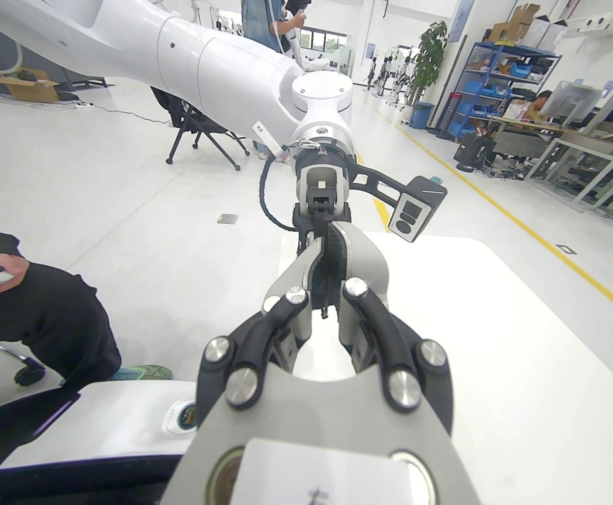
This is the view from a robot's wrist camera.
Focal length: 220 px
What is the distance between the camera and point <439, 360>? In metres, please. Reply in plain English.
Answer: Seen from the camera, point <439, 360> lies at a depth of 0.06 meters.
How much distance separates the camera from point <133, 186>? In metres, please. Reply in plain English.
Answer: In camera coordinates, point <133, 186> has a depth of 1.75 meters.
Let me know the depth of point <126, 200>. In metres, please. Reply in plain English.
Answer: From the look of it, point <126, 200> is 1.61 meters from the camera.
What depth would a depth sensor at the camera report for point <518, 232>? In metres, please. Reply in plain English.
Answer: Relative to the camera, point <518, 232> sits at a depth of 2.04 meters.
please estimate depth for point <239, 72>
In metres, please. Reply in plain English.
Answer: The camera sees point <239, 72> at a depth of 0.24 meters.
Find the depth of point <309, 38>. In metres, please. Reply in plain English.
Answer: The estimated depth of point <309, 38> from the camera is 5.34 meters.
Let me check the distance from point <126, 200> to point <447, 213>. In metres, please. Reply in plain English.
Answer: The actual distance between point <126, 200> and point <447, 213> is close to 2.79 meters.
